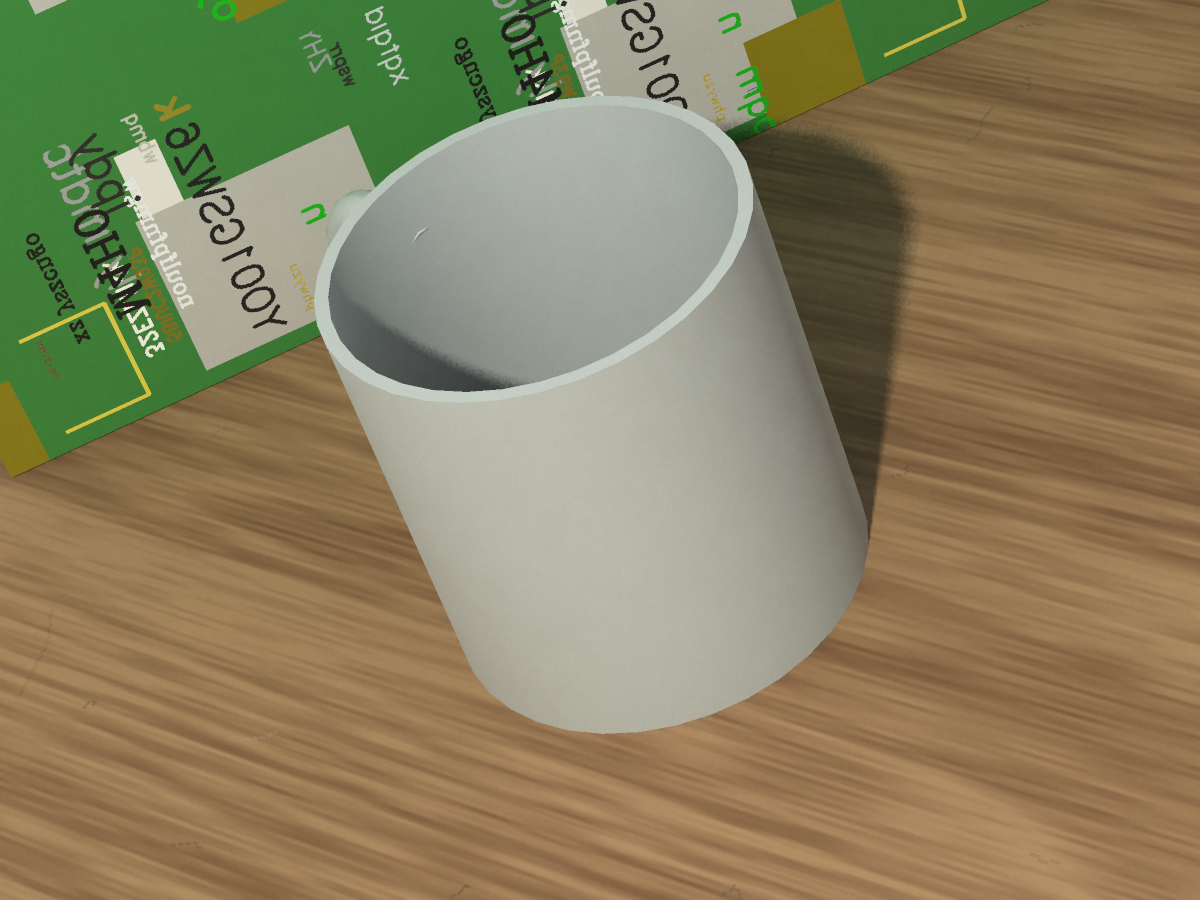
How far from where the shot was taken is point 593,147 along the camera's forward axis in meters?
0.794

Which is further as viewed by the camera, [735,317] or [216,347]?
[216,347]

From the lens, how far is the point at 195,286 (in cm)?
89.3

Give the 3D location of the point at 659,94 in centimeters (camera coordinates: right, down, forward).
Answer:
(1.4, -8.4, 90.5)

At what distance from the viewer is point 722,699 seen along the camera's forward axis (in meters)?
0.783

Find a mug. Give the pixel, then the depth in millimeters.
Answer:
(619, 470), 739 millimeters

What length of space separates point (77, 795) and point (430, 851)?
0.292 feet

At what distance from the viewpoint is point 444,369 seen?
0.813m

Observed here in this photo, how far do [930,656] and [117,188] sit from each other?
0.737 feet

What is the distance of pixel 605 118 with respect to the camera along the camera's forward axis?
2.582 ft

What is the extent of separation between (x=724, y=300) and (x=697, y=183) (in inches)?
2.27

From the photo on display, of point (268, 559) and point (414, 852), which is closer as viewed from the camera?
point (414, 852)

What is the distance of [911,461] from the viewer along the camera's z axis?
0.822 metres

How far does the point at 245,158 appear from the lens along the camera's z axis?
34.54 inches

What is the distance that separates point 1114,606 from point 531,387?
0.440 ft

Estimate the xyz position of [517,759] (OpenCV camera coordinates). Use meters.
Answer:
(-0.017, 0.064, 0.791)

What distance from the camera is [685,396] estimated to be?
736 millimetres
